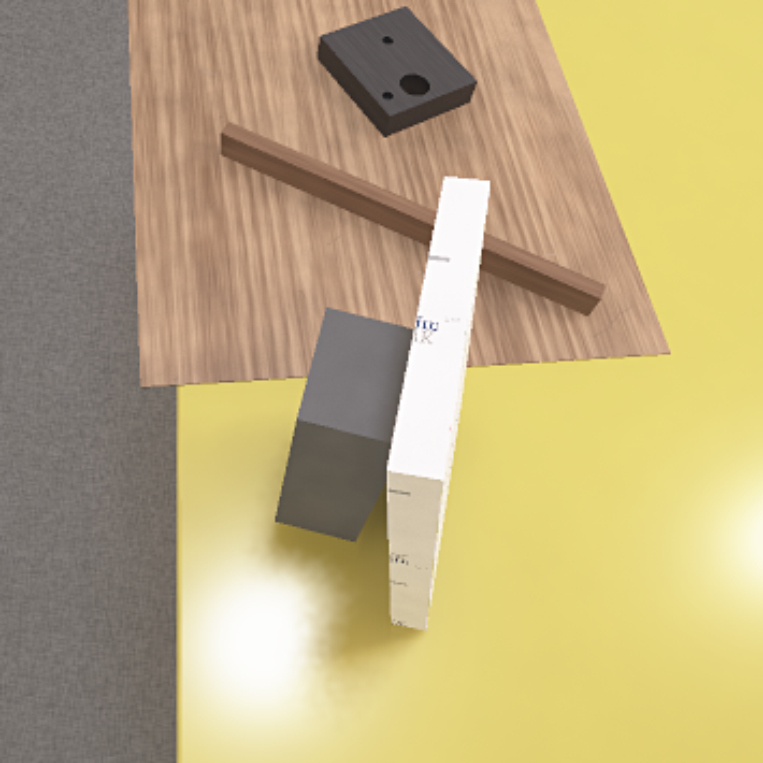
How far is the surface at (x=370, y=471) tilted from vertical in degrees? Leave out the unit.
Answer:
0
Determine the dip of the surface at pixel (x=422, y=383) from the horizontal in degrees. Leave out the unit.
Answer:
11
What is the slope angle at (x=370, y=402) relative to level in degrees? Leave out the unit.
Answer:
0
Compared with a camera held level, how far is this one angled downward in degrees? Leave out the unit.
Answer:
60
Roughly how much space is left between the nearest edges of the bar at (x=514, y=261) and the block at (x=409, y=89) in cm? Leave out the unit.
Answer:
6.5
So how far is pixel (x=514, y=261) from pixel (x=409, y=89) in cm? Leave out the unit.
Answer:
17.8
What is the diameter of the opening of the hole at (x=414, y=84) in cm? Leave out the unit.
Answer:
2.3
